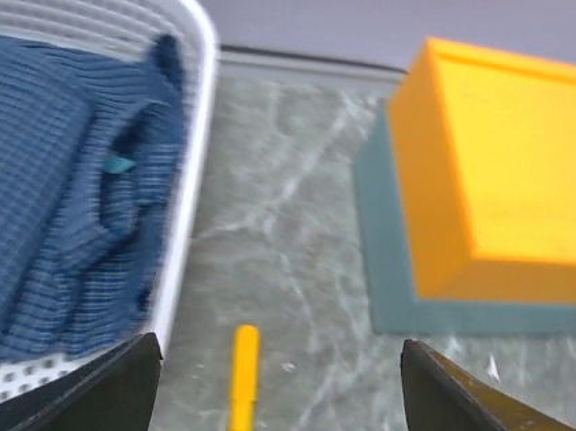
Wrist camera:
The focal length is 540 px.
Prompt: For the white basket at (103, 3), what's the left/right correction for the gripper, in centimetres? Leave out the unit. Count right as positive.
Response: -15.1

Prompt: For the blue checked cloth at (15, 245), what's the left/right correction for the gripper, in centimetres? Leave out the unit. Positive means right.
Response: -17.3

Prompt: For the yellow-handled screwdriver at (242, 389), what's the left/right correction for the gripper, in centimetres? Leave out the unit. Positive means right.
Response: -3.5

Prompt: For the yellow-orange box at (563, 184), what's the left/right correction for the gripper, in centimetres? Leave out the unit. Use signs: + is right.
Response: 17.2

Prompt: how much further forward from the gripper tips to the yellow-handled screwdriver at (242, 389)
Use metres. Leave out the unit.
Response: 0.098

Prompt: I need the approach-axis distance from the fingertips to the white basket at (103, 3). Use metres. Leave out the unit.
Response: 0.345

